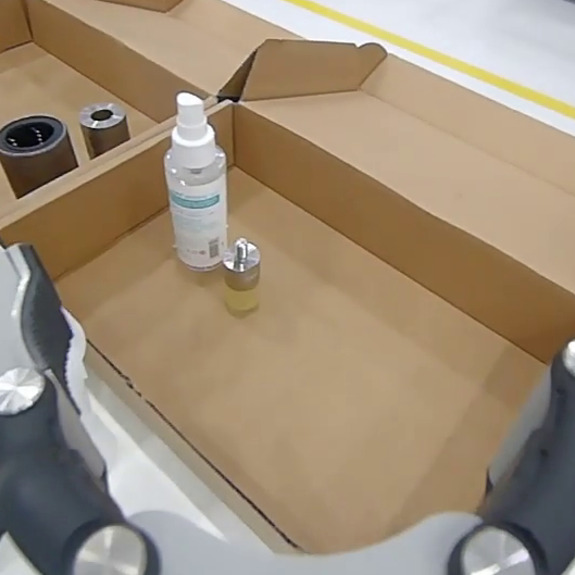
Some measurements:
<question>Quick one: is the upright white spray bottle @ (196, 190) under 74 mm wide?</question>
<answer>Yes</answer>
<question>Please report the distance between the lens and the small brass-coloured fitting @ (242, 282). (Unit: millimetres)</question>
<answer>I'd say 356 mm.</answer>
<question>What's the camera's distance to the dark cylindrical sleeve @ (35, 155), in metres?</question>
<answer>Maybe 0.372 m.</answer>
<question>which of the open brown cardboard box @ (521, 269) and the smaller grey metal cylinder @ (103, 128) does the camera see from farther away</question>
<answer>The smaller grey metal cylinder is the more distant one.</answer>
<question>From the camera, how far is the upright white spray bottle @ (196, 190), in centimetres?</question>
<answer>I'd say 34.4 cm.</answer>
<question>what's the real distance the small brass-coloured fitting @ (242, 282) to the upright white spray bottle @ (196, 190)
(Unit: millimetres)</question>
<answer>That's roughly 69 mm.</answer>
